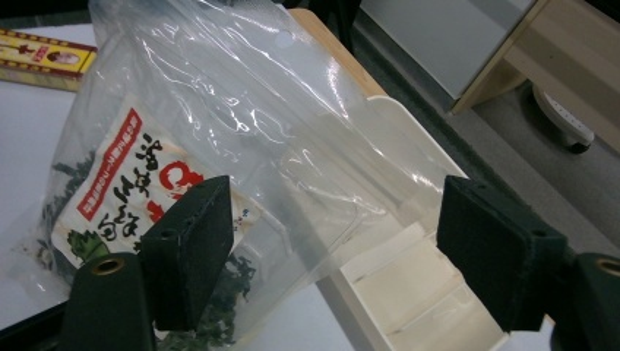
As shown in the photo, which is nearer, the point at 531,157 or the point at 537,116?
the point at 531,157

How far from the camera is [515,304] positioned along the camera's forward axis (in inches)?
2.71

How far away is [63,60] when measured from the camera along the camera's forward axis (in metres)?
0.361

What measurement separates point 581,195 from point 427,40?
0.929 metres

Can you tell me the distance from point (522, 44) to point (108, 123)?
138.1 cm

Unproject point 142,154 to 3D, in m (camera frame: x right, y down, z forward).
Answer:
(-0.091, -0.012, 0.172)

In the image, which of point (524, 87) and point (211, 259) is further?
point (524, 87)

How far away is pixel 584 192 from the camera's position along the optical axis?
52.78 inches

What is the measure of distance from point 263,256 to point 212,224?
9.8 centimetres

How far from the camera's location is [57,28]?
0.416 m

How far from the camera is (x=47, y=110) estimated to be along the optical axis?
34.8cm

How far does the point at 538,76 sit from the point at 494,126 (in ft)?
1.202

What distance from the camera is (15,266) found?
262 mm

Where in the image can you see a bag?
(220,94)

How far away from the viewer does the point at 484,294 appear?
0.258 feet

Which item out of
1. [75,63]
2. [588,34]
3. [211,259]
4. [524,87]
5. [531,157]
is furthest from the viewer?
[524,87]

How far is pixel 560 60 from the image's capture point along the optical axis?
1.061 metres

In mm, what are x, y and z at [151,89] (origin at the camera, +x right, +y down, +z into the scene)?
(-87, -47, 174)
